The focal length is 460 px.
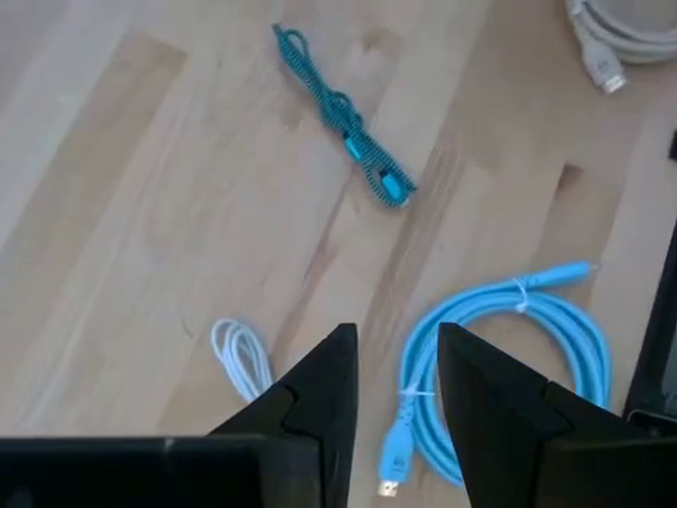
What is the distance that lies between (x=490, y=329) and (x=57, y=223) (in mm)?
295

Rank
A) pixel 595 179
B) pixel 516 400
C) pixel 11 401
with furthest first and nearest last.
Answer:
pixel 595 179
pixel 11 401
pixel 516 400

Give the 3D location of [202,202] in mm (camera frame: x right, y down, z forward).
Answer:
(-91, -35, 311)

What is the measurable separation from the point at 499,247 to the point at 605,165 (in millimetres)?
106

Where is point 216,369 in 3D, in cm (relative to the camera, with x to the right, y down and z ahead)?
(-7.7, 7.3, 29.1)

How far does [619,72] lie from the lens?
33.0 cm

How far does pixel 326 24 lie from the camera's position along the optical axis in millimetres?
340

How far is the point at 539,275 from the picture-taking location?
0.29 m

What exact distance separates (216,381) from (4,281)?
150mm

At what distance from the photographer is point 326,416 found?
63 millimetres

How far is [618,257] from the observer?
31.6cm

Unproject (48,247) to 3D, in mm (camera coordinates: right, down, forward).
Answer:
(-188, -4, 301)

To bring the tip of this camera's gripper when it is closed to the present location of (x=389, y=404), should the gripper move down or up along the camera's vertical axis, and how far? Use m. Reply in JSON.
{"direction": "down", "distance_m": 0.076}

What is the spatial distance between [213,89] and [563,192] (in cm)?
26.1

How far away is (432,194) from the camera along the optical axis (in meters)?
0.32

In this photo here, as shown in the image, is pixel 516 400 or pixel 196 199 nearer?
pixel 516 400

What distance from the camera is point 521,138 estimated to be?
33.0 cm

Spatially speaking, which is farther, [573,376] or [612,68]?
[612,68]

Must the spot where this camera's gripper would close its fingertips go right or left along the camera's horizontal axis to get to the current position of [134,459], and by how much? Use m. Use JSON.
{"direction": "left", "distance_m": 0.030}

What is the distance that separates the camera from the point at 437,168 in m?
0.32

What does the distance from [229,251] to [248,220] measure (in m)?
0.03

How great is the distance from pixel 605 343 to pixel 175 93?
0.34m

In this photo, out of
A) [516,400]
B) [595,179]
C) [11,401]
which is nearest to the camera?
[516,400]

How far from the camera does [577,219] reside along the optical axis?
1.052 feet

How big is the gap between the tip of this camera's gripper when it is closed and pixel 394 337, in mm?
194

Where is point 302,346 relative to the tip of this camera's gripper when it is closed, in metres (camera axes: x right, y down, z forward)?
(-0.037, 0.039, 0.186)
